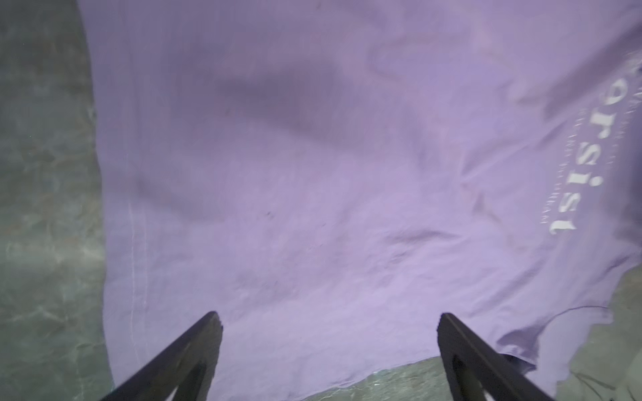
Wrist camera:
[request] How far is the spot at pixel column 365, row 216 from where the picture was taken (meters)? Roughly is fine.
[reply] 0.17 meters
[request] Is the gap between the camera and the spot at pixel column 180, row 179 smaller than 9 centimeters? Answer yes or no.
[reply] No
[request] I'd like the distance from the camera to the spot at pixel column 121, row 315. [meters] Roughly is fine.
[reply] 0.14 meters
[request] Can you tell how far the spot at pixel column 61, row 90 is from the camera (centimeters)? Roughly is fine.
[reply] 10 centimeters
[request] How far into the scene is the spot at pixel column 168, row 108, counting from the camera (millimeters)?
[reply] 118 millimeters
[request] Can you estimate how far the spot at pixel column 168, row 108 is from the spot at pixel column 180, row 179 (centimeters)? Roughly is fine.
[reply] 4 centimeters
